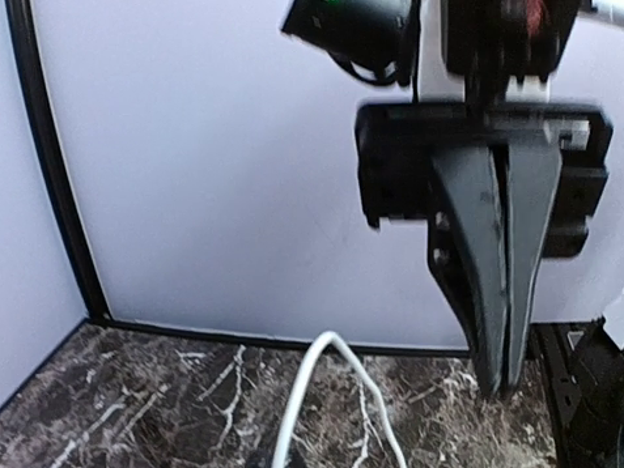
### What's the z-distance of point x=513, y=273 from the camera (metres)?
Approximately 0.128 meters

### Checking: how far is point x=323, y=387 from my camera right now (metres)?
Approximately 0.540 meters

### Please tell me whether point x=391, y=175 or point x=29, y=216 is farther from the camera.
Point x=29, y=216

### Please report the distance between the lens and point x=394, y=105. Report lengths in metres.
Approximately 0.167 meters

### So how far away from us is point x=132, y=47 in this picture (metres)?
Approximately 0.535 meters

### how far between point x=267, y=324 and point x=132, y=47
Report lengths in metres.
Approximately 0.461 meters

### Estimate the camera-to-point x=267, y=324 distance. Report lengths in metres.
Approximately 0.699 meters

